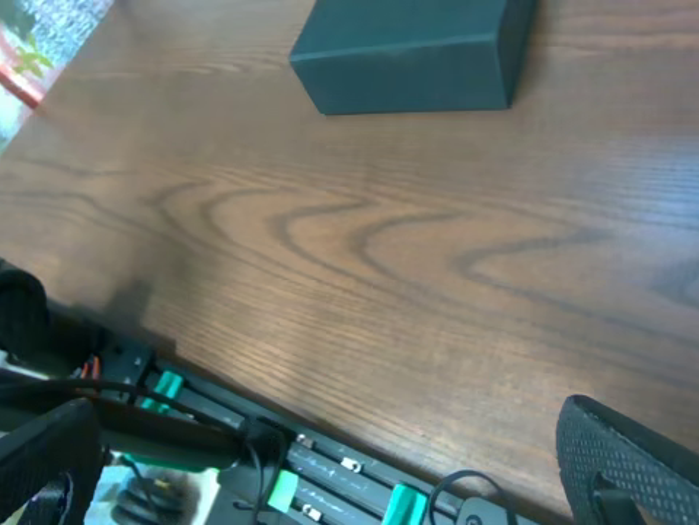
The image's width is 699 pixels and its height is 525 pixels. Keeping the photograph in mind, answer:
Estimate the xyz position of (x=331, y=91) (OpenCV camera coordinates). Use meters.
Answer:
(-0.019, -0.177, 0.486)

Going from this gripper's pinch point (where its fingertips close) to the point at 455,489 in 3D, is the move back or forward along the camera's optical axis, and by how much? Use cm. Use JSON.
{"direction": "forward", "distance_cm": 21.9}

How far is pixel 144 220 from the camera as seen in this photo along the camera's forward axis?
0.576 m

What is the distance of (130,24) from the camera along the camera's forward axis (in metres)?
0.880

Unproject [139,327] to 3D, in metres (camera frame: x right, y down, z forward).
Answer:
(-0.227, 0.070, 0.495)

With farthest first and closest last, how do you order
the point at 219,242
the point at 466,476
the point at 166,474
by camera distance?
the point at 219,242 > the point at 166,474 > the point at 466,476

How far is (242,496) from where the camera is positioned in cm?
34.1

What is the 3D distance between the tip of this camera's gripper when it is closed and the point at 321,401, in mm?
294

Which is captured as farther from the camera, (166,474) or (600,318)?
(166,474)

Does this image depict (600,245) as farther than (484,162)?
No

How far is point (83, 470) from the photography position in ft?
0.288

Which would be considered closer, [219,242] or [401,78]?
[401,78]

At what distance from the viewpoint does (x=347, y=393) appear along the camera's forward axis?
1.224 ft

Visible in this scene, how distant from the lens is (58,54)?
934 millimetres

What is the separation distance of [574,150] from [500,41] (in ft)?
0.350

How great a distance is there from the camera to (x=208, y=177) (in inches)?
22.26

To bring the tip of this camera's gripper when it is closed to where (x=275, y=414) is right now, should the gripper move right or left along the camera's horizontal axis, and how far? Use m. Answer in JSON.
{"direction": "left", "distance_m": 0.053}

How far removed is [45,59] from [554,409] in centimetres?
108.8

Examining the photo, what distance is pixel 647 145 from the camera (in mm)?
372

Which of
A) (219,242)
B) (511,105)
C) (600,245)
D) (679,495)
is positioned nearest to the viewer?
(679,495)

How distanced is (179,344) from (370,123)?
30.1 centimetres

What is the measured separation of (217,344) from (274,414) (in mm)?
107

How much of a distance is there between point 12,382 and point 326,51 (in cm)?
37.2

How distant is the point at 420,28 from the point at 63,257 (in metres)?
0.526

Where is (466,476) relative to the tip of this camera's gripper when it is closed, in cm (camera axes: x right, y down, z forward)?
(8.3, 10.6, 22.1)

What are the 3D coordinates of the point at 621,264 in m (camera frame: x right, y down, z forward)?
(0.189, 0.002, 0.340)

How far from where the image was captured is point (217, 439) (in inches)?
12.31
